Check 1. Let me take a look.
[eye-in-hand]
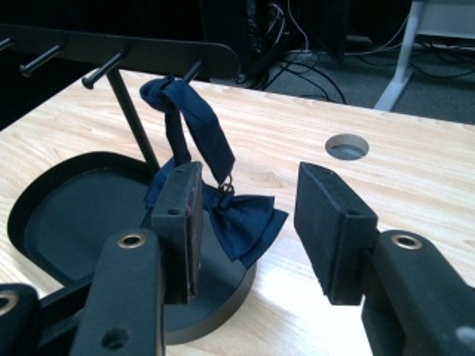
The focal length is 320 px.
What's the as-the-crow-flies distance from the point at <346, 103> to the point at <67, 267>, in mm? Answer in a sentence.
Going straight from the point at <346, 103> to the point at <67, 267> covers 1449 millimeters.
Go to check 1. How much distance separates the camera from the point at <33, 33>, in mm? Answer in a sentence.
From the lens, the point at <33, 33> is about 260 millimeters away.
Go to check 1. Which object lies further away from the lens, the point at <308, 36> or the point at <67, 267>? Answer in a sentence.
For the point at <308, 36> versus the point at <67, 267>, the deeper object is the point at <308, 36>.
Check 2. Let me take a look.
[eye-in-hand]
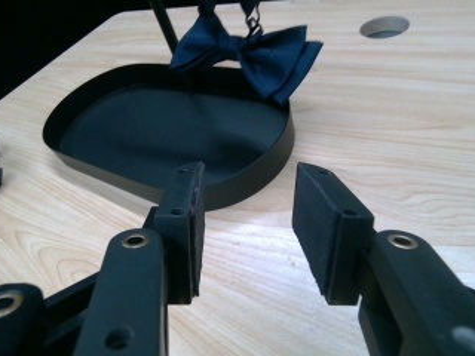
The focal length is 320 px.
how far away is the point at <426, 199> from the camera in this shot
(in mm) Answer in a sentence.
Relative to the camera, the point at <426, 199> sits at a depth of 213 millimeters.
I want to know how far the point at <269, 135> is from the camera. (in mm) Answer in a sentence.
The distance from the camera to the point at <269, 135> is 288 millimeters.
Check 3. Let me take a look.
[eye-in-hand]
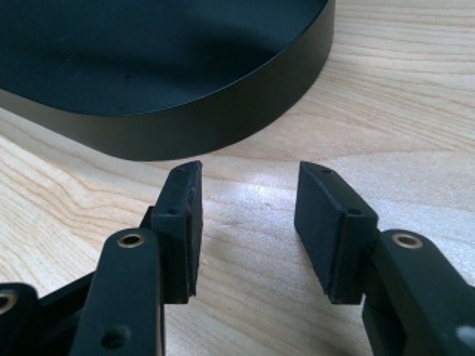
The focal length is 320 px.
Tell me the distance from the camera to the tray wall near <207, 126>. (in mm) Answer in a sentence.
The tray wall near <207, 126> is at a depth of 119 millimeters.
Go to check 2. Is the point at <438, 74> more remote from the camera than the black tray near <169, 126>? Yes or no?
no
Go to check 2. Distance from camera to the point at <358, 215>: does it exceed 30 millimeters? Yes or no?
yes
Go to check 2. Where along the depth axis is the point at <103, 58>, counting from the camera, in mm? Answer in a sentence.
The point at <103, 58> has a depth from the camera of 525 millimeters.
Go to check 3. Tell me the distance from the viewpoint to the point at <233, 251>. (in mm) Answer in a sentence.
The z-distance from the camera to the point at <233, 251> is 111 millimeters.
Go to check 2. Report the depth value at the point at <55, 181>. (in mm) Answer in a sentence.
The distance between the lens and the point at <55, 181> is 333 millimeters.
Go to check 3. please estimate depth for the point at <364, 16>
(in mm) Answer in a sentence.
The camera sees the point at <364, 16> at a depth of 158 millimeters.
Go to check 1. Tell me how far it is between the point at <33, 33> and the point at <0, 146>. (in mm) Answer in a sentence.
The point at <33, 33> and the point at <0, 146> are 342 millimeters apart.
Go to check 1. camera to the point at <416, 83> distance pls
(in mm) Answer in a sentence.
The depth of the point at <416, 83> is 1549 millimeters.
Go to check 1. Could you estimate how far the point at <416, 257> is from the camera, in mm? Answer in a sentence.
The point at <416, 257> has a depth from the camera of 64 millimeters.
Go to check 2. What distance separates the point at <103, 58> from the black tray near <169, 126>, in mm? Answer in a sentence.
The point at <103, 58> and the black tray near <169, 126> sit about 281 millimeters from each other.
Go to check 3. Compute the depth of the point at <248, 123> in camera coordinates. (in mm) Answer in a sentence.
The point at <248, 123> sits 127 millimeters from the camera.
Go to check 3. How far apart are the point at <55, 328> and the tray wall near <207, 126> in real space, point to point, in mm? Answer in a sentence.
Measured in 3D, the distance from the point at <55, 328> to the tray wall near <207, 126> is 80 millimeters.
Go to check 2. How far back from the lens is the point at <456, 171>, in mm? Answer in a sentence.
The depth at the point at <456, 171> is 221 millimeters.
